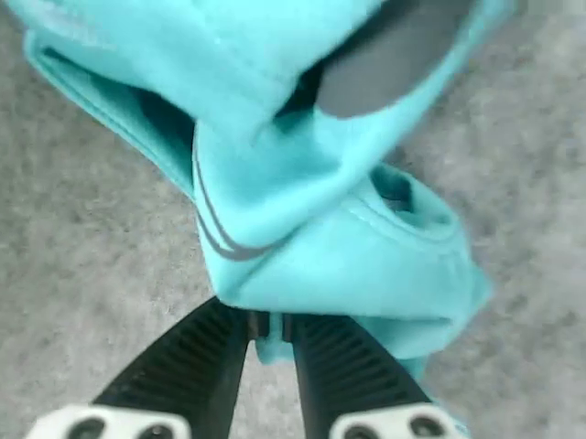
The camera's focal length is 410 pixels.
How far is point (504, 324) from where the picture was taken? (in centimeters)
17.0 centimeters

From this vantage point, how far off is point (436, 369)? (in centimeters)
17.6 centimeters

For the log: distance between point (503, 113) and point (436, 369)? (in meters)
0.107 meters

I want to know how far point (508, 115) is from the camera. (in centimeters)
14.0 centimeters

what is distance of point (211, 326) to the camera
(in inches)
4.1 inches

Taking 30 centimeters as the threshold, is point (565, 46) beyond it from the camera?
Nope

